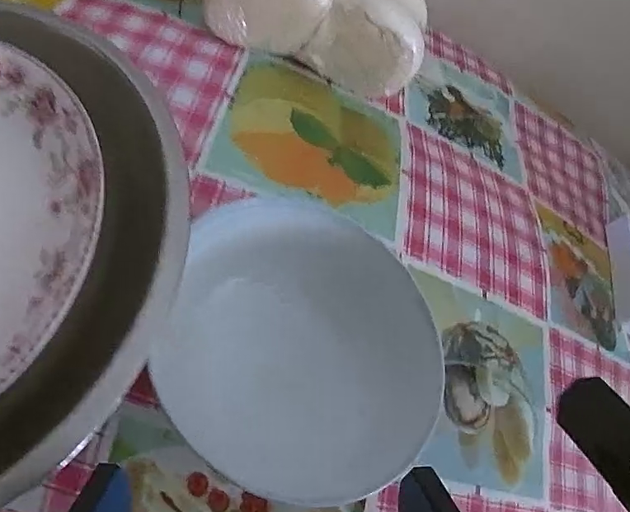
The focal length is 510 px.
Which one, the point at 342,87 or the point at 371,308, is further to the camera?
the point at 342,87

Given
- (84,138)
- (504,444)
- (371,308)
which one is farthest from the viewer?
(504,444)

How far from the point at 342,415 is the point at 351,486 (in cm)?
3.8

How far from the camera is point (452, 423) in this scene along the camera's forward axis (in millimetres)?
247

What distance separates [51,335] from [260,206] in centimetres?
9.1

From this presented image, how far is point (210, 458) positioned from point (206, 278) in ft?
0.231

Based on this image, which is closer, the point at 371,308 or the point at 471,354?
the point at 371,308

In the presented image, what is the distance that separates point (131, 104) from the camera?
0.599ft

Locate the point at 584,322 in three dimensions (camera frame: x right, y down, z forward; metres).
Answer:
(0.205, 0.043, 0.342)

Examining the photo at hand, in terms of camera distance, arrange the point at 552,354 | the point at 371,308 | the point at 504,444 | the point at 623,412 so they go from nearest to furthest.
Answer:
the point at 623,412 < the point at 371,308 < the point at 504,444 < the point at 552,354

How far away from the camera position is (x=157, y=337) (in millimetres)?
152

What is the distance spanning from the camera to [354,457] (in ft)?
0.562

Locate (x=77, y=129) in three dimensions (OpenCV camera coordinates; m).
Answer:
(-0.086, -0.050, 0.170)

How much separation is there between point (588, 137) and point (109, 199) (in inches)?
21.53

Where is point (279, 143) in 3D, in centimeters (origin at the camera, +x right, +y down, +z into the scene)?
(-2.0, -6.5, 28.6)

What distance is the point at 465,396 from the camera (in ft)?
0.850

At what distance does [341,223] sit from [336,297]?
0.031m

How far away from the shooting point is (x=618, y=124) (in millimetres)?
553

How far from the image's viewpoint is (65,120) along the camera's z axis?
17.3cm

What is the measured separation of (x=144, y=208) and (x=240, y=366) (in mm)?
70

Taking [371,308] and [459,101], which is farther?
[459,101]

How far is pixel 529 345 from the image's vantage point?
30.2cm

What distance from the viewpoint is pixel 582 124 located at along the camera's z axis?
563 millimetres
